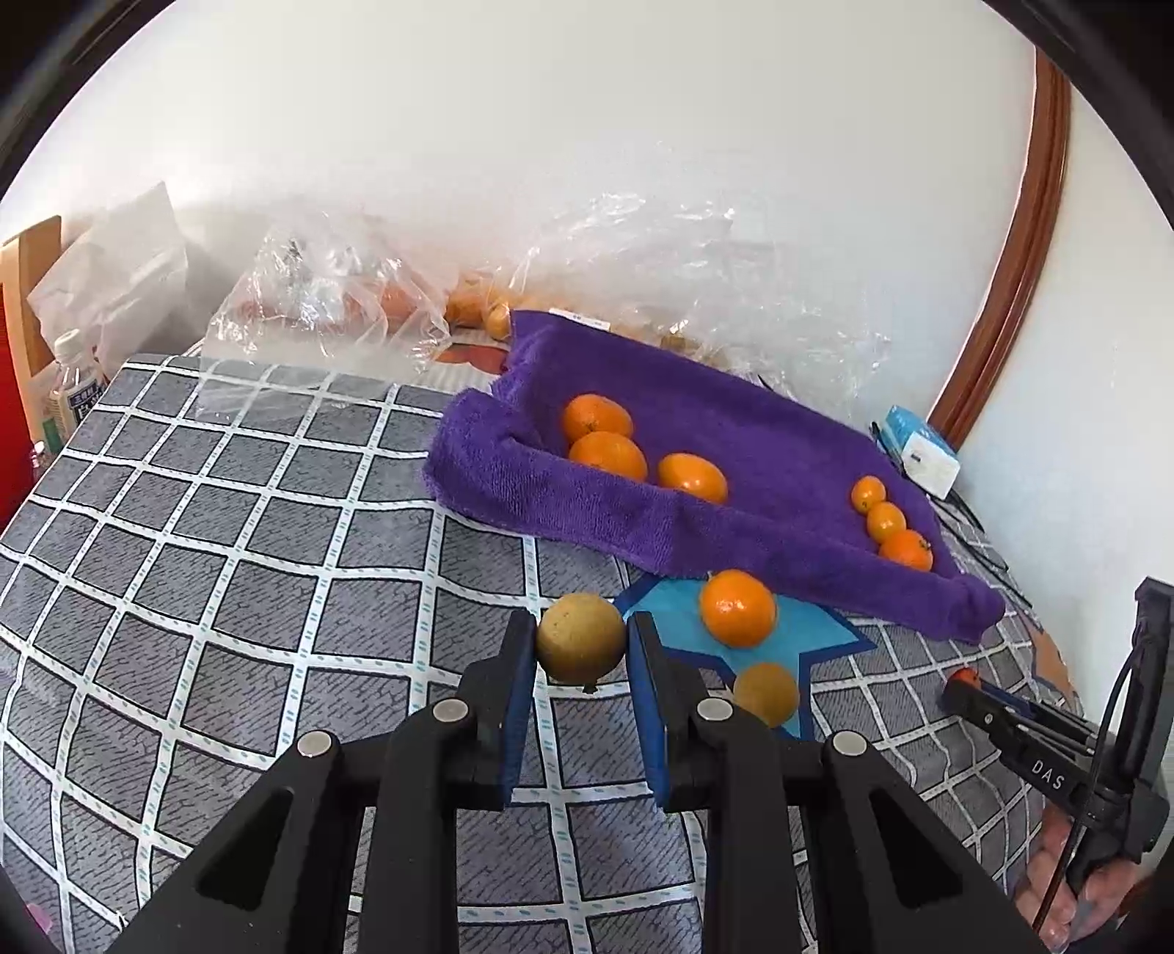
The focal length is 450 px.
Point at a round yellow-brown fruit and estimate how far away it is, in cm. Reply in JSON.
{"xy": [580, 641], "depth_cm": 10.5}
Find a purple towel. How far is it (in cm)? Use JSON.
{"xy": [771, 456], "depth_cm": 34.1}
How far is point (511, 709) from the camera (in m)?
0.080
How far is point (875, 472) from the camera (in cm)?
35.3
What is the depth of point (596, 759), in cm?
13.1
